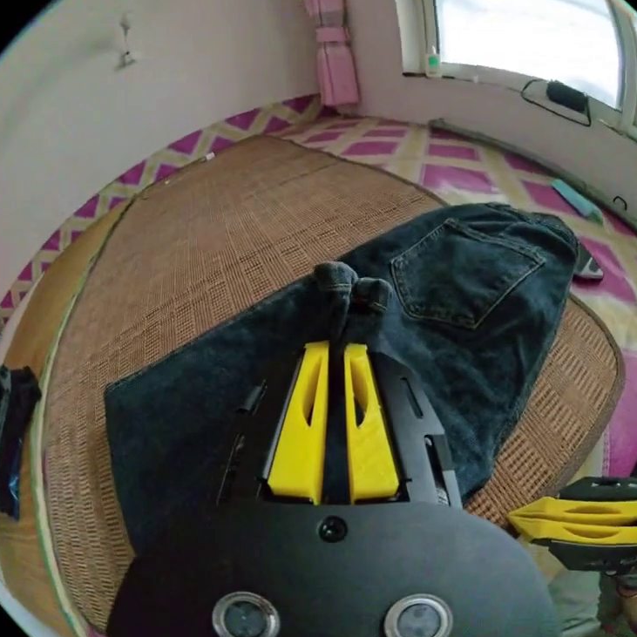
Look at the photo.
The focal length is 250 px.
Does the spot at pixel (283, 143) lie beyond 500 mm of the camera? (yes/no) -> Yes
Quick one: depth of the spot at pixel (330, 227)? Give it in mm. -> Approximately 407 mm
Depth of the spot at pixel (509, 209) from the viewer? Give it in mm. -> Approximately 310 mm
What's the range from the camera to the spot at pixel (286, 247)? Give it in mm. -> Approximately 396 mm
